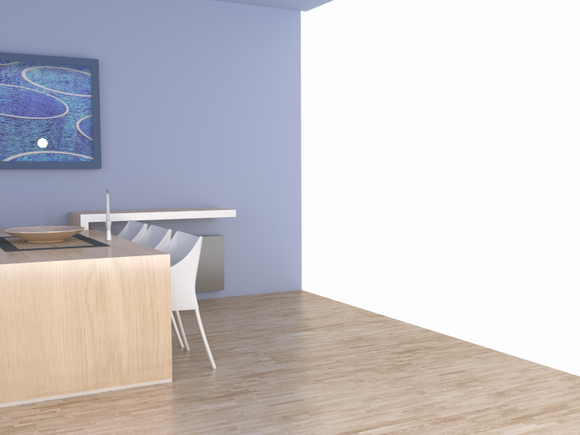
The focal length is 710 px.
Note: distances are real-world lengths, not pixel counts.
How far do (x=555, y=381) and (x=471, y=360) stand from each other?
0.58 metres

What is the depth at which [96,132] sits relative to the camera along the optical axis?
19.4 feet

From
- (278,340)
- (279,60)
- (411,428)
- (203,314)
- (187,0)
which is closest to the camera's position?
(411,428)

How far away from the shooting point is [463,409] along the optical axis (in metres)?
3.45

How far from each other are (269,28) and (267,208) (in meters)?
1.69

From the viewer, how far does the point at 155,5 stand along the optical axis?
616 centimetres

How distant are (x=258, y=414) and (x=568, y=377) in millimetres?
1818

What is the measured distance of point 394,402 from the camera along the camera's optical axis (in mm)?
3562

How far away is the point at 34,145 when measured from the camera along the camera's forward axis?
5715 millimetres

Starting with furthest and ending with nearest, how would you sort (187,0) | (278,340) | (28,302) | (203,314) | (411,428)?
(187,0)
(203,314)
(278,340)
(28,302)
(411,428)

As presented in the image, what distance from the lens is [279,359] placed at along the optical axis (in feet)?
14.4

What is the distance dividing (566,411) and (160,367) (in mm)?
2128

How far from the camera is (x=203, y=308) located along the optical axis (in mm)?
6069

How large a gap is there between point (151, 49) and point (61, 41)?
738mm

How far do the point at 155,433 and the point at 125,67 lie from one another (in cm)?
375

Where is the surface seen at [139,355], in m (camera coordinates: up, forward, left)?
(-0.75, 3.87, 0.82)

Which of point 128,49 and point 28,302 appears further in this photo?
point 128,49

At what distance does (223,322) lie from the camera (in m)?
5.49

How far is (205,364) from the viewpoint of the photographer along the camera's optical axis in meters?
4.31

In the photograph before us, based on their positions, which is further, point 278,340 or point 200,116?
point 200,116

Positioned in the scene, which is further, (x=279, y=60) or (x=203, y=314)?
(x=279, y=60)

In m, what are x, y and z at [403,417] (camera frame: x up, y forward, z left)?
(-0.95, 3.34, -0.54)

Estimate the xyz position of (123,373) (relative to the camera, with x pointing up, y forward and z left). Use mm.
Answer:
(-844, 3833, 899)
